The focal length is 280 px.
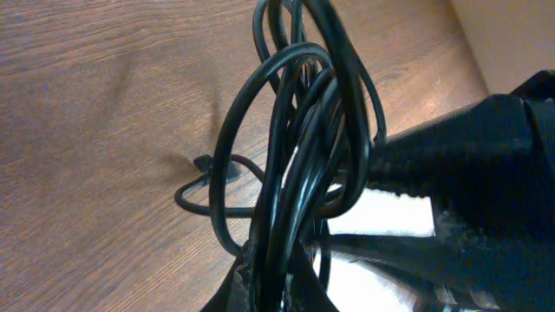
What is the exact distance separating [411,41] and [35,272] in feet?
2.165

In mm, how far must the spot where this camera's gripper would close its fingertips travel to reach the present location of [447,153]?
70

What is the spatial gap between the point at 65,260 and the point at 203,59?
0.704 ft

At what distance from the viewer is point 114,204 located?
0.226 meters

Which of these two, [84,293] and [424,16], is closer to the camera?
[84,293]

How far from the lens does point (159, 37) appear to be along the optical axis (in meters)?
0.273

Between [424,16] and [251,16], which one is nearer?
[251,16]

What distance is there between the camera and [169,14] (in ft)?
0.931

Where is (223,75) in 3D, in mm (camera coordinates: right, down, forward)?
(-60, -88, 306)

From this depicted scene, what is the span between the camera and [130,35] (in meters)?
0.257

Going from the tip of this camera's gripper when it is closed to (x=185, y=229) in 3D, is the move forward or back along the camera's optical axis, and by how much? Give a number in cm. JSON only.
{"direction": "forward", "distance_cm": 15.8}

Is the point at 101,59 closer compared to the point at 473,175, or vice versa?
the point at 473,175

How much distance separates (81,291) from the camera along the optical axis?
0.204 metres

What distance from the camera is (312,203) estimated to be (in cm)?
10.5

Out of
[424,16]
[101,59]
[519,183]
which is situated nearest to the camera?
[519,183]

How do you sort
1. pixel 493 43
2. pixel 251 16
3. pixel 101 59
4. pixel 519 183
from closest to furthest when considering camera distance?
pixel 519 183 → pixel 101 59 → pixel 251 16 → pixel 493 43

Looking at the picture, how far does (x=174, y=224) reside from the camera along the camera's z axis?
249 mm

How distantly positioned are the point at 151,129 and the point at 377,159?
0.213m

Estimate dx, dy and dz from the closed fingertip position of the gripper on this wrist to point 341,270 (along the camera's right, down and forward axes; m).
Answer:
(0.079, 0.108, 0.253)

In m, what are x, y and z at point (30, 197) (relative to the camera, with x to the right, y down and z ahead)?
(-0.176, 0.029, 0.198)

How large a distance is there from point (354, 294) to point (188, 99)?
1.001 ft

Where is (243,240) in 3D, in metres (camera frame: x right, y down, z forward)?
(-0.035, 0.084, 0.282)

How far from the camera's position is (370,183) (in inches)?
4.20

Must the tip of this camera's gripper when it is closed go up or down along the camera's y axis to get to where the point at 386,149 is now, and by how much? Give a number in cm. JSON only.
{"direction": "up", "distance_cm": 3.7}

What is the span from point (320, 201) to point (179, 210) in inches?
7.19

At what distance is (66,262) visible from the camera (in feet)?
0.663

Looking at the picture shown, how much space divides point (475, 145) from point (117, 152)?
0.804 feet
